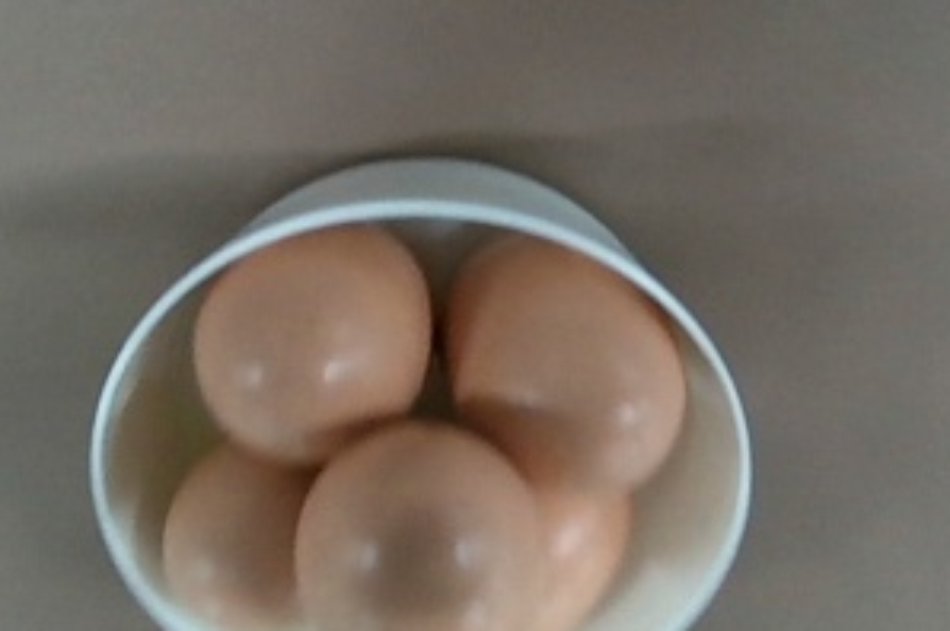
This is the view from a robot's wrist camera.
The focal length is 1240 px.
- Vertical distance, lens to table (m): 0.22
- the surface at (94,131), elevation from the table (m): 0.00
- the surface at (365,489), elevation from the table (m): 0.06
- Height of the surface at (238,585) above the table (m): 0.05
